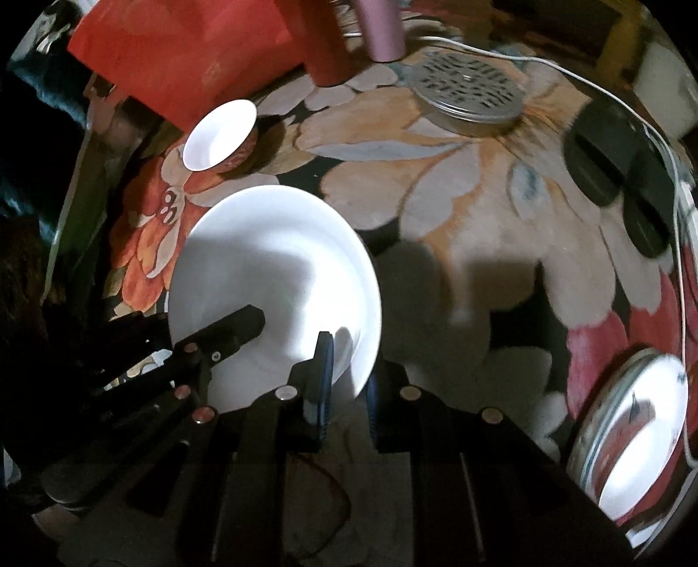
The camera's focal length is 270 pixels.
Prompt: From the camera, how far is the spot at column 178, row 119 in centimeters? Answer in JSON.
Response: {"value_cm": 30.4}

Prompt: Tell me: the spot at column 242, row 373 or the spot at column 307, row 391, which is nearer the camera? Answer in JSON.
Response: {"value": "spot at column 307, row 391"}

Prompt: Along the viewing direction, how far away is the spot at column 220, row 189 in centimeters? Answer in JSON.
Response: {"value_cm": 30.9}

